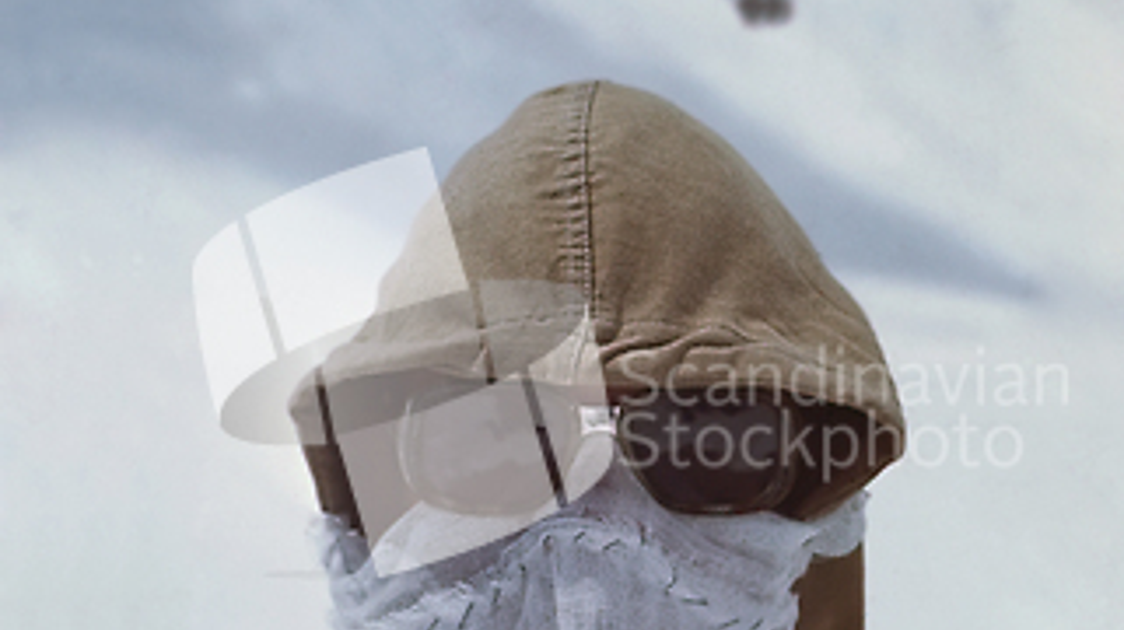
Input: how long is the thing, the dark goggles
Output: 18.3 cm
